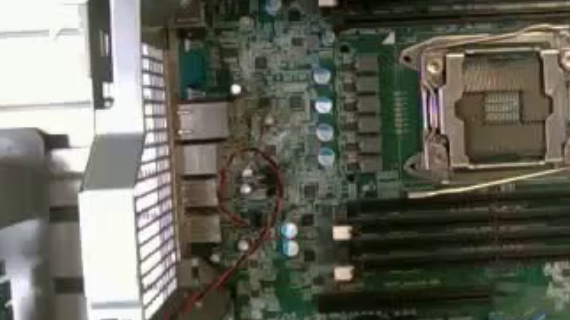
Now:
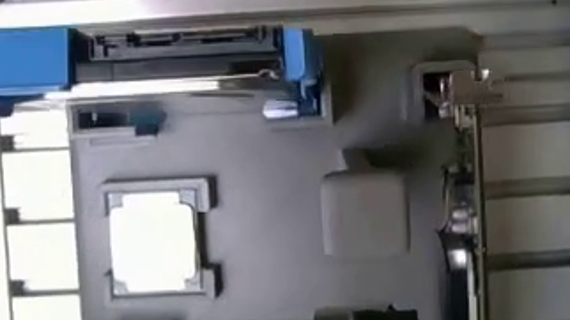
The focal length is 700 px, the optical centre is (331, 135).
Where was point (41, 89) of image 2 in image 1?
out of view
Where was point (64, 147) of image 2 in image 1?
out of view
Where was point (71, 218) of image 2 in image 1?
out of view
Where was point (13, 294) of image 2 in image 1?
out of view
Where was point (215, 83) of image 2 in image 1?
out of view
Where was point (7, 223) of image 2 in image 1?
out of view
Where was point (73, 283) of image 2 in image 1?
out of view
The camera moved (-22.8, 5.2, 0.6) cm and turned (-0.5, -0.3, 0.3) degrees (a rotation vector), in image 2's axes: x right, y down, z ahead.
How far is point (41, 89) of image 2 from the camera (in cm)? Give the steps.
In image 1: out of view, so can't triangulate
Depth ≈ 21.2 cm
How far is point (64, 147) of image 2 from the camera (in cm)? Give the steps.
In image 1: out of view, so can't triangulate
Depth ≈ 37.4 cm
